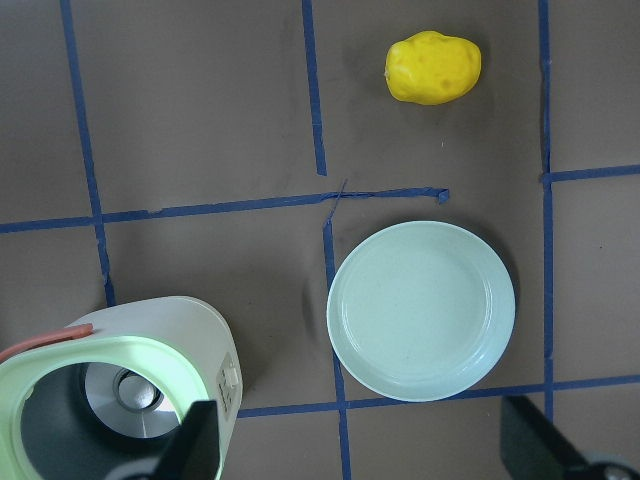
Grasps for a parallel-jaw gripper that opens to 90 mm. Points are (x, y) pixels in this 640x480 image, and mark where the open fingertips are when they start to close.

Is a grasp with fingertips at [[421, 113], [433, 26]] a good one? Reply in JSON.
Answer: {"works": true}

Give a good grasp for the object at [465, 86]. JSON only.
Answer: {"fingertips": [[423, 116], [437, 24]]}

